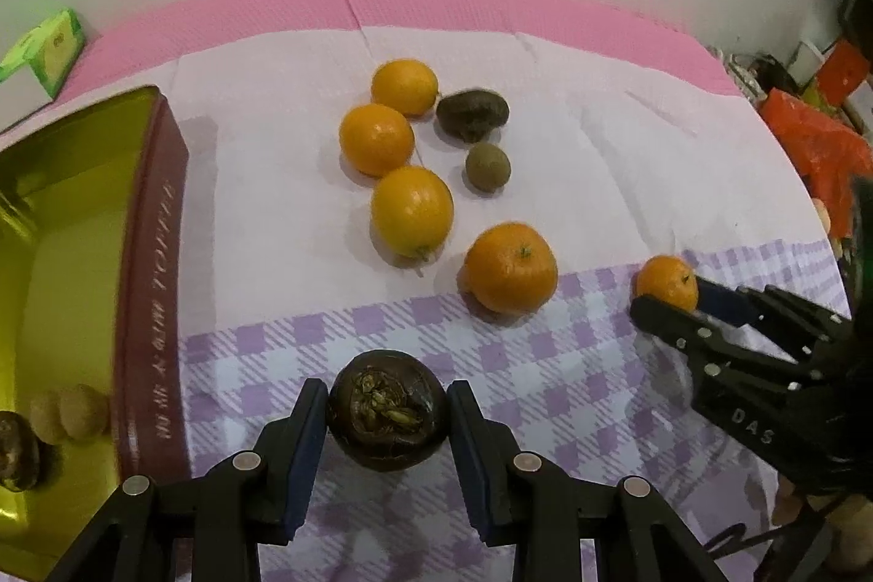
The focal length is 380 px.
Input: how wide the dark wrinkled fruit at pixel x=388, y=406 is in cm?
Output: 3.7cm
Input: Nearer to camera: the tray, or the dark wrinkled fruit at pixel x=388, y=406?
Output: The dark wrinkled fruit
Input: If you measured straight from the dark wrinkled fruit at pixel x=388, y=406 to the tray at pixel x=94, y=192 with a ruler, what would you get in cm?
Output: 21.8cm
